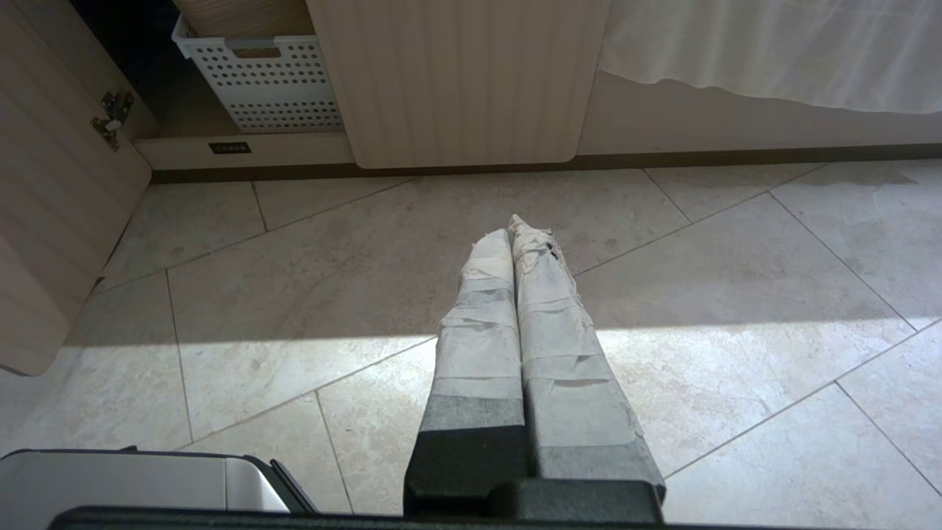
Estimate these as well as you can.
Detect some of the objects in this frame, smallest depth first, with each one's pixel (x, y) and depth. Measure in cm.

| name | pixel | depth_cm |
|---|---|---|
| white curtain | [860, 55] | 70.1 |
| wooden cabinet | [417, 83] | 73.4 |
| white plastic basket | [292, 91] | 82.2 |

